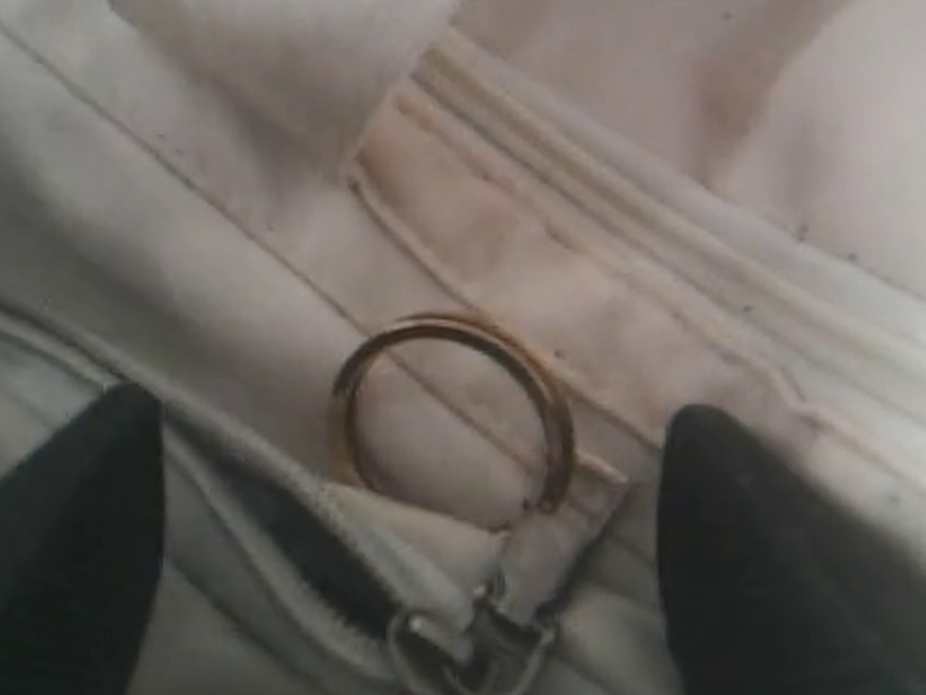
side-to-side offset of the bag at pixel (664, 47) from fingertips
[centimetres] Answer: right 3.1 centimetres
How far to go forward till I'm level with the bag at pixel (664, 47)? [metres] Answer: 0.030 metres
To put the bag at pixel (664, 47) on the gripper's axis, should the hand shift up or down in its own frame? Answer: up
